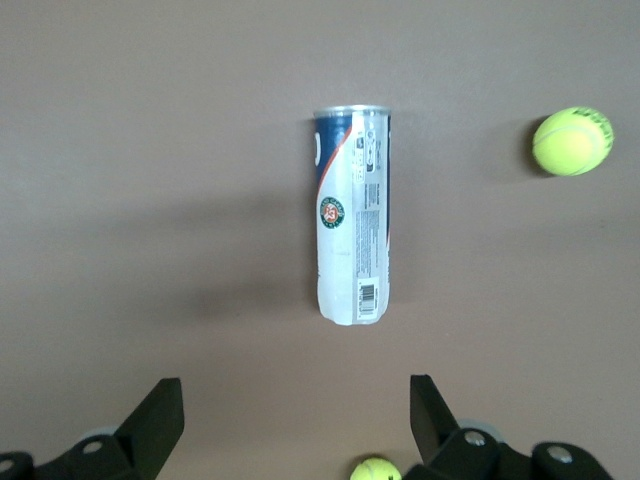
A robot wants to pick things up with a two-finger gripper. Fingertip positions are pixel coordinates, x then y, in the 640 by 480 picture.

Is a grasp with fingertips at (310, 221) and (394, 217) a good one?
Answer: Yes

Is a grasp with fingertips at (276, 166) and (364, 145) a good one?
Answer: No

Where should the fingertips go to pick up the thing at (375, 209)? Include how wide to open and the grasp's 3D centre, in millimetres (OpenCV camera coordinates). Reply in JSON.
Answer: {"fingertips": [[307, 219], [397, 217]], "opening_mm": 90, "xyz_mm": [30, -23, 386]}

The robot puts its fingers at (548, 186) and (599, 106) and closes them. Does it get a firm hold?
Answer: Yes

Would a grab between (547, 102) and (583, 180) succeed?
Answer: Yes

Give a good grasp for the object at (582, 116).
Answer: [[562, 185], [568, 98]]

